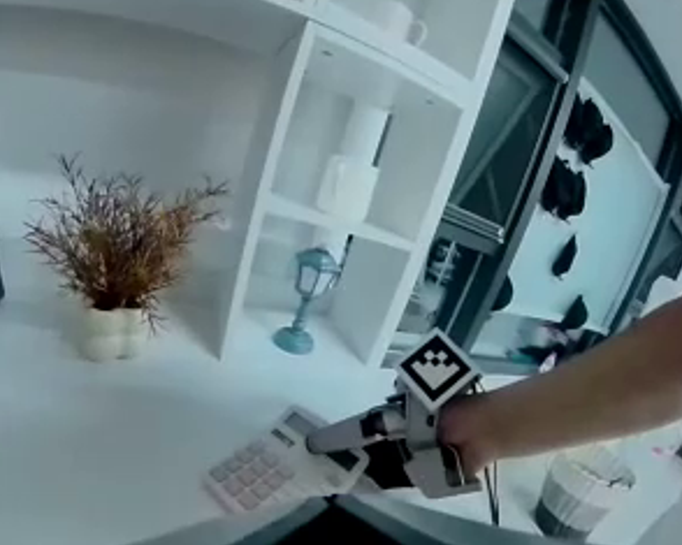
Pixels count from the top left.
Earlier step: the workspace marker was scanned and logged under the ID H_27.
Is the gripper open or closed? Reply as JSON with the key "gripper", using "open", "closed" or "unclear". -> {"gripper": "unclear"}
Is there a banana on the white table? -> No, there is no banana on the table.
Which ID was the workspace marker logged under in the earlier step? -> The workspace marker was logged under the ID H_27.
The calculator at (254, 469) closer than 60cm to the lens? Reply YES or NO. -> YES
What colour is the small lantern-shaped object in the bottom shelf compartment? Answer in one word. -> Blue
